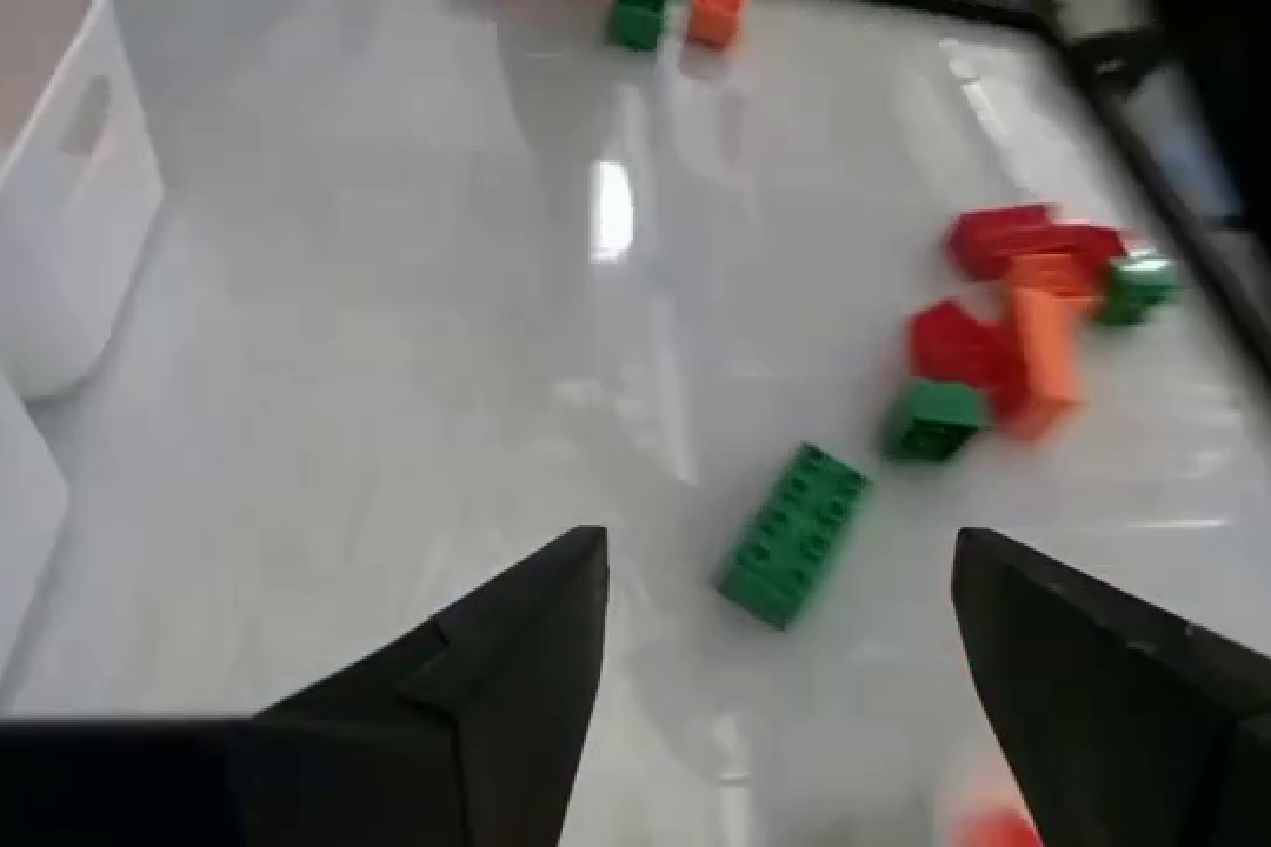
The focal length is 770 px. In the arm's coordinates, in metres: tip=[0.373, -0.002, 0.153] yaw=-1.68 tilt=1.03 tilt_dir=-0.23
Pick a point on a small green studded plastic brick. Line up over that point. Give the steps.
Small green studded plastic brick: at (789, 544)
Going straight down, the gripper lands at: (644, 794)
Offset right in the image ≈ 0.044 m
Offset up in the image ≈ 0.079 m
Image right, in the arm's axes = (cos(yaw), sin(yaw)) = (cos(-1.68), sin(-1.68)) = (-0.109, -0.994)
Image up, in the arm's axes = (-sin(yaw), cos(yaw)) = (0.994, -0.109)
Move = offset right · image right + offset up · image up = 0.044 · (-0.109, -0.994) + 0.079 · (0.994, -0.109) = (0.074, -0.052) m
Target = tip + move = (0.373, -0.002) + (0.074, -0.052) = (0.447, -0.054) m
Length of the move = √(0.074² + (-0.052)²) = 0.090 m
Lined up to begin with (within 0.02 m)? 0.090 ≥ 0.02, so no
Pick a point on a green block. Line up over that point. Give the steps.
Green block: at (643, 38)
Going straight down, the gripper lands at: (644, 794)
Offset right in the image ≈ -0.029 m
Offset up in the image ≈ 0.409 m
Image right, in the arm's axes = (cos(yaw), sin(yaw)) = (cos(-1.68), sin(-1.68)) = (-0.109, -0.994)
Image up, in the arm's axes = (-sin(yaw), cos(yaw)) = (0.994, -0.109)
Move = offset right · image right + offset up · image up = -0.029 · (-0.109, -0.994) + 0.409 · (0.994, -0.109) = (0.410, -0.016) m
Target = tip + move = (0.373, -0.002) + (0.410, -0.016) = (0.783, -0.018) m
Length of the move = √(0.410² + (-0.016)²) = 0.410 m
Lined up to begin with (within 0.02 m)? 0.410 ≥ 0.02, so no
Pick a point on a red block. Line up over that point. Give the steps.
Red block: at (977, 231)
Going straight down, the gripper lands at: (644, 794)
Offset right in the image ≈ 0.154 m
Offset up in the image ≈ 0.269 m
Image right, in the arm's axes = (cos(yaw), sin(yaw)) = (cos(-1.68), sin(-1.68)) = (-0.109, -0.994)
Image up, in the arm's axes = (-sin(yaw), cos(yaw)) = (0.994, -0.109)
Move = offset right · image right + offset up · image up = 0.154 · (-0.109, -0.994) + 0.269 · (0.994, -0.109) = (0.251, -0.182) m
Target = tip + move = (0.373, -0.002) + (0.251, -0.182) = (0.624, -0.184) m
Length of the move = √(0.251² + (-0.182)²) = 0.310 m
Lined up to begin with (within 0.02 m)? 0.310 ≥ 0.02, so no
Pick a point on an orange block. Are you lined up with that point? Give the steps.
Orange block: at (1039, 316)
Going straight down, the gripper lands at: (644, 794)
Offset right in the image ≈ 0.163 m
Offset up in the image ≈ 0.200 m
Image right, in the arm's axes = (cos(yaw), sin(yaw)) = (cos(-1.68), sin(-1.68)) = (-0.109, -0.994)
Image up, in the arm's axes = (-sin(yaw), cos(yaw)) = (0.994, -0.109)
Move = offset right · image right + offset up · image up = 0.163 · (-0.109, -0.994) + 0.200 · (0.994, -0.109) = (0.181, -0.184) m
Target = tip + move = (0.373, -0.002) + (0.181, -0.184) = (0.554, -0.186) m
Length of the move = √(0.181² + (-0.184)²) = 0.258 m
Lined up (within 0.02 m)? 0.258 ≥ 0.02, so no
